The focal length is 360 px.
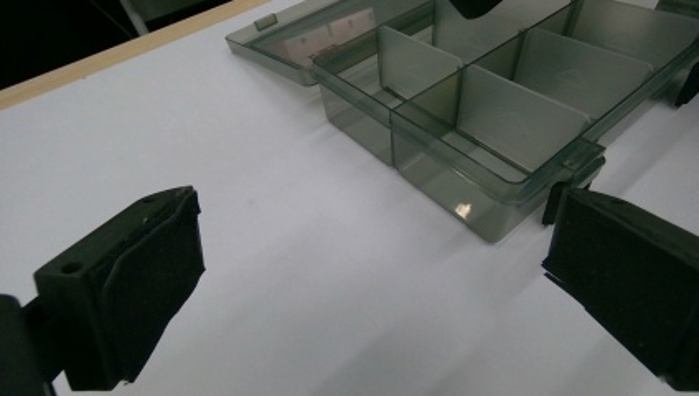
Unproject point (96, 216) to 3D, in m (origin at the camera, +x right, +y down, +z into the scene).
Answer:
(-0.139, 0.011, 0.196)

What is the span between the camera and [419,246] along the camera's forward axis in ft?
0.526

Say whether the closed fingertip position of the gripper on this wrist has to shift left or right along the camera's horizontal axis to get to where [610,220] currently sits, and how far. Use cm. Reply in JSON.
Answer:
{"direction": "right", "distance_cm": 4.1}

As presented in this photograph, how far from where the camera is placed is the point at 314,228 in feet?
0.571

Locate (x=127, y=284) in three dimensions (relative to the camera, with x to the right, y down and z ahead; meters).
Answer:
(-0.038, 0.015, 0.061)

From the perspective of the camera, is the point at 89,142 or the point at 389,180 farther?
the point at 89,142

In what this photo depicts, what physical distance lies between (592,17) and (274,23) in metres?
0.238

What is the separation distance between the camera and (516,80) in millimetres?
207

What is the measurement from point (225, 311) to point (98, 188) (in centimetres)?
12.4

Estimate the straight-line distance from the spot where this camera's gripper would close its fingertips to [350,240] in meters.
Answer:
0.057

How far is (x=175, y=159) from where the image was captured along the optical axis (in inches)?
8.64

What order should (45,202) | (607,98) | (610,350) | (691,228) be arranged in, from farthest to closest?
(45,202)
(607,98)
(691,228)
(610,350)

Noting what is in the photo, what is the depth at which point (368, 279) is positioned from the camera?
15.3cm

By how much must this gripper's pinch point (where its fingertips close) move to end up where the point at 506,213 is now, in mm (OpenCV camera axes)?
(51, 0, 25)

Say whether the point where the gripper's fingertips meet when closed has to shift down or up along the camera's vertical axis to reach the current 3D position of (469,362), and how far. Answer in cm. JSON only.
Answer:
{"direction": "down", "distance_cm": 5.2}

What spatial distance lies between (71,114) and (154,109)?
0.069 m

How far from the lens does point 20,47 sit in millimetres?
1230

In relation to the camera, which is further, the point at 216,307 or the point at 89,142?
the point at 89,142

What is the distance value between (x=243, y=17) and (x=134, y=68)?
4.41 inches

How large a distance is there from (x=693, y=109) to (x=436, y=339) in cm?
19.6

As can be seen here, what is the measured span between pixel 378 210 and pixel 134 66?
0.869ft

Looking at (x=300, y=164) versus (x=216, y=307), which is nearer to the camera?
(x=216, y=307)

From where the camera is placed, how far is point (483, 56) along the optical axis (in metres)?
0.178

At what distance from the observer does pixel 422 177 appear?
6.70 inches

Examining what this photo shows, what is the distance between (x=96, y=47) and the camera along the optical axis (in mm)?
1477

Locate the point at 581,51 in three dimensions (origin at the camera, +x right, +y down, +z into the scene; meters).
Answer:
(0.114, -0.071, 0.173)

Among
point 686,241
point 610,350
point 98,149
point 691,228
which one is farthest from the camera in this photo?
point 98,149
